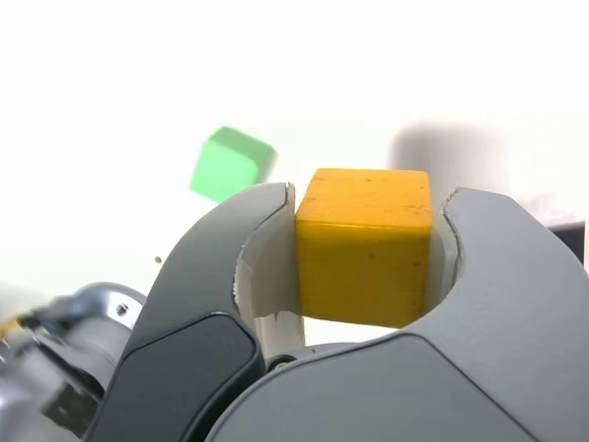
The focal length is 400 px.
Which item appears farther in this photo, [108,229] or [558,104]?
[108,229]

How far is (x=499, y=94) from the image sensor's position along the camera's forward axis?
9.42 inches

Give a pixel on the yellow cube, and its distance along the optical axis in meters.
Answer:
(363,246), 0.104 meters

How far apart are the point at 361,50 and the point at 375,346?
220mm

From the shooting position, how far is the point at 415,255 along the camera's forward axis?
102mm

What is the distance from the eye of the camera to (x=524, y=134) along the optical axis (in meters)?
0.247

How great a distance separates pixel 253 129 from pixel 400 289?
19.6cm

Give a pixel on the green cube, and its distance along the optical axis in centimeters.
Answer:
[231, 162], 24.8 centimeters

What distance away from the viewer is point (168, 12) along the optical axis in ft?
0.818

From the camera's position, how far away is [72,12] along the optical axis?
25.8 centimetres

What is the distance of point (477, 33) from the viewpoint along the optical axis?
0.226m

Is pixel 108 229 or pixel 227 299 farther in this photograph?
pixel 108 229

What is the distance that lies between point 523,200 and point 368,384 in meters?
0.259

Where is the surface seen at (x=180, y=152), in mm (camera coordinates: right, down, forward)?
(-84, -51, 294)

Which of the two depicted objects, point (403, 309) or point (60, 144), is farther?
point (60, 144)

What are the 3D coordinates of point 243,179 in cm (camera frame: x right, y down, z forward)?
(-3.2, -2.6, 25.2)

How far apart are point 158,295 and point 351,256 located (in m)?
0.051

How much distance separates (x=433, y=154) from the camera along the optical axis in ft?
0.864

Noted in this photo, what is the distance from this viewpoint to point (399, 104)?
0.252 m
